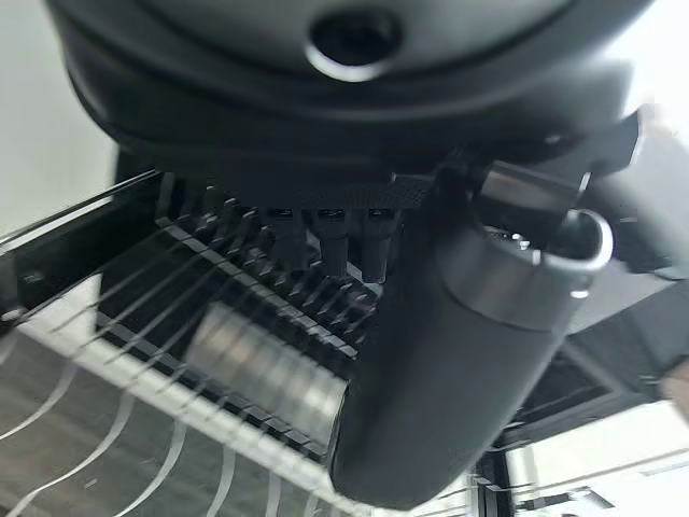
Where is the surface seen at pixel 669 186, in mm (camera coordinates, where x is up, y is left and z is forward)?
(49, -179, 187)

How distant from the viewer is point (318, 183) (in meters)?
0.070

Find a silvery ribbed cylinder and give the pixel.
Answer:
(270, 365)

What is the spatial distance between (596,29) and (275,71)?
4.2 cm

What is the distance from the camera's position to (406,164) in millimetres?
62

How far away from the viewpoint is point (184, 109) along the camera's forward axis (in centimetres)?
5.4

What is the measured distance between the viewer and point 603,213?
19.8 cm

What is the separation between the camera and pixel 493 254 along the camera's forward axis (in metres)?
0.056

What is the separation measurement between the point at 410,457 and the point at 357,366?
0.025 m

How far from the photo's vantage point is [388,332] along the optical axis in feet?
0.244

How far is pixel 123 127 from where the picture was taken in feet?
0.200

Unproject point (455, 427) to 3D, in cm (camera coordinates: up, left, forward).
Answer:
(-3.5, -2.2, 7.4)

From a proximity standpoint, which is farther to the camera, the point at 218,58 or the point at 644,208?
the point at 644,208

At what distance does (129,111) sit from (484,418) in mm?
92

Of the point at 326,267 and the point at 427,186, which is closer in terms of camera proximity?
the point at 427,186

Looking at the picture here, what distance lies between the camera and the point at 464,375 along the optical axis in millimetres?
67

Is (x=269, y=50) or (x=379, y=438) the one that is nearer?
(x=269, y=50)
